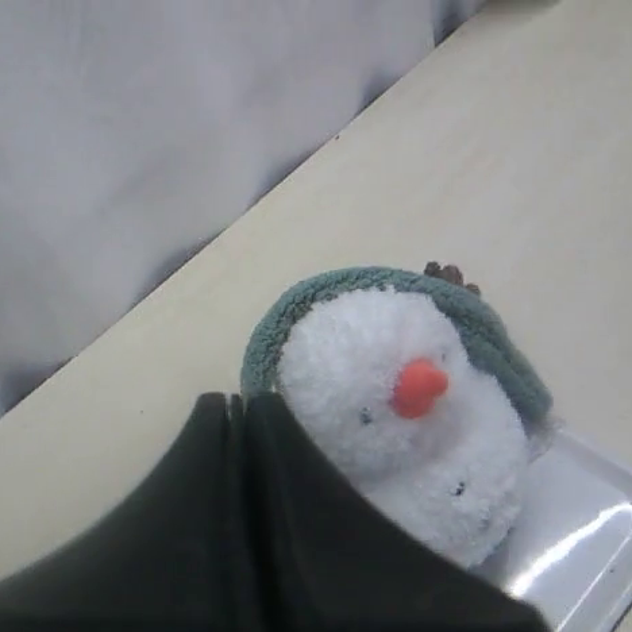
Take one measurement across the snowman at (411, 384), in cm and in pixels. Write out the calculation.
Physical size ≈ 17.1 cm
Edges: (297, 285), (524, 481)
Apparent size = √((524 - 297)² + (481 - 285)²) = 300 px
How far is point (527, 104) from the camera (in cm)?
75.1
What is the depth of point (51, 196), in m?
0.583
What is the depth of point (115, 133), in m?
0.603
